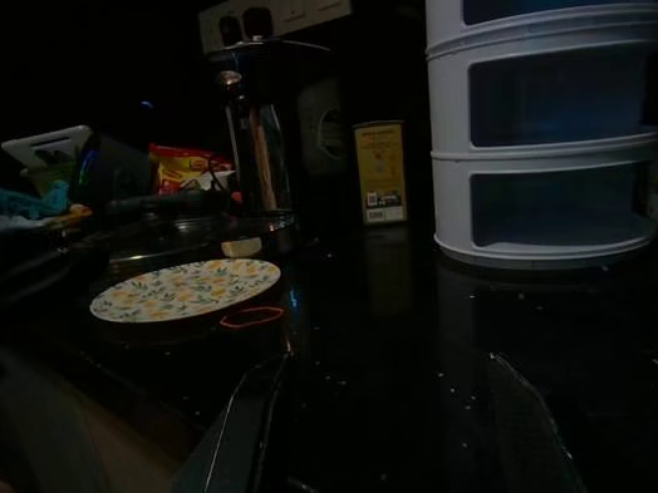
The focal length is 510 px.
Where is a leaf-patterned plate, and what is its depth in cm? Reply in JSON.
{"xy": [201, 287], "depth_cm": 53.1}
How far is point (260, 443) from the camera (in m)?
0.079
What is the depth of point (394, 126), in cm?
70.6
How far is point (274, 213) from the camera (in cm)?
69.0
